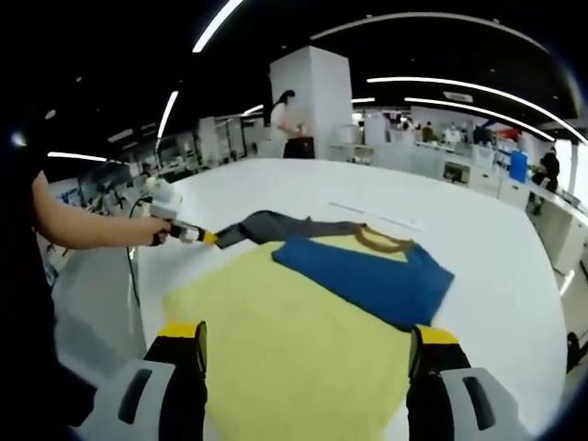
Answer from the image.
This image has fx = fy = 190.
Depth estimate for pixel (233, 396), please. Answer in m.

0.15

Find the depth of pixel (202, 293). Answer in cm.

29

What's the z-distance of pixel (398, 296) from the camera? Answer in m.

0.25

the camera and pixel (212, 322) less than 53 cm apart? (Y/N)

Y

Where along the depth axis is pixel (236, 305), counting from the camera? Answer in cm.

27

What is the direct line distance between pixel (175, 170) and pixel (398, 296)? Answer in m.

5.45

